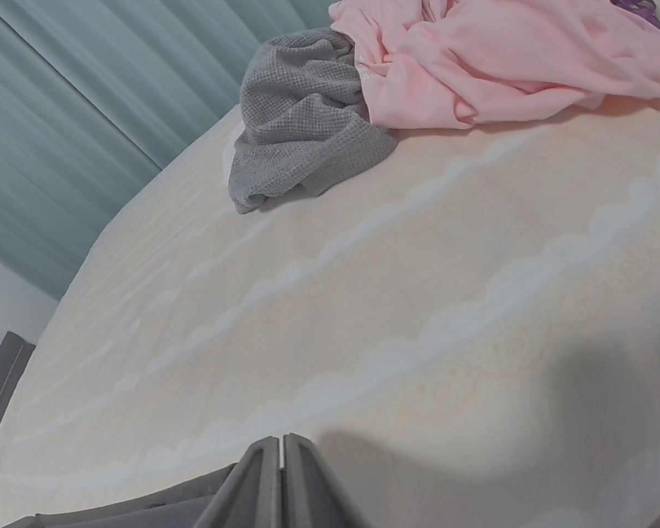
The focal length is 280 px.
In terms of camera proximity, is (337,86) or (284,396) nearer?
(284,396)

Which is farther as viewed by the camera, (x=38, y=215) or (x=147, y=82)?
(x=38, y=215)

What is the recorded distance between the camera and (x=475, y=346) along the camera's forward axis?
95 millimetres

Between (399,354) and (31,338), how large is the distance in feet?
8.61

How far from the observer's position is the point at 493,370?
0.283ft

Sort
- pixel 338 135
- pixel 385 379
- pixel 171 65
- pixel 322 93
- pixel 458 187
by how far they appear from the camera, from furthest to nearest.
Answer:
pixel 171 65
pixel 322 93
pixel 338 135
pixel 458 187
pixel 385 379

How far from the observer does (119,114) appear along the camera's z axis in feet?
3.51

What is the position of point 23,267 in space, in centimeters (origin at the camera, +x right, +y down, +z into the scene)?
(-234.8, -4.4, 143.2)

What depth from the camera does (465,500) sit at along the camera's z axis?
6.5 centimetres

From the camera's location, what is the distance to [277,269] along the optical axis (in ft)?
0.58

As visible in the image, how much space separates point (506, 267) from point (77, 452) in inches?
13.34

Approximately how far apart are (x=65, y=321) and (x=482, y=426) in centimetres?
78.2

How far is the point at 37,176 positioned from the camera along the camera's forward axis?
109.6 cm

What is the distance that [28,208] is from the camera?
3.899 feet

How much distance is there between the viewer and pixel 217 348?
15.8 cm

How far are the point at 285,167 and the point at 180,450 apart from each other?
7.68 inches

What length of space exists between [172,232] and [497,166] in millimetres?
369

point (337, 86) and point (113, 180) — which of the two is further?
point (113, 180)

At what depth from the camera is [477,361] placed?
0.299 feet

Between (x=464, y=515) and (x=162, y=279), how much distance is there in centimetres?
30.7

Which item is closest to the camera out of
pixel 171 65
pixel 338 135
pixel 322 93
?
pixel 338 135

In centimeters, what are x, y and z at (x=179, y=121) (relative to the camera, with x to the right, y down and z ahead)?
(-68.7, -70.4, 117.5)

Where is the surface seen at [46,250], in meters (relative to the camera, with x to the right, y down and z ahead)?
(-1.970, -0.154, 1.412)
